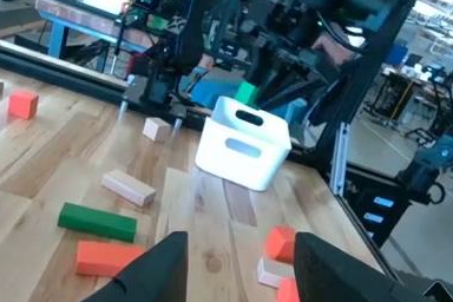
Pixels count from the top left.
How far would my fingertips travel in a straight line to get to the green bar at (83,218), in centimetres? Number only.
29.8
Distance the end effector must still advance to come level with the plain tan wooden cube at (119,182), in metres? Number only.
0.336
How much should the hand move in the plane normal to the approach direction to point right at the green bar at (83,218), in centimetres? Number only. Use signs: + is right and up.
-13.8, -10.3
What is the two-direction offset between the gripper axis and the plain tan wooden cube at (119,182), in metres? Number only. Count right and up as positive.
-0.123, -0.098
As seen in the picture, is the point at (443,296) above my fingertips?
no
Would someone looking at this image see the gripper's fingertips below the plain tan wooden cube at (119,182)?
yes
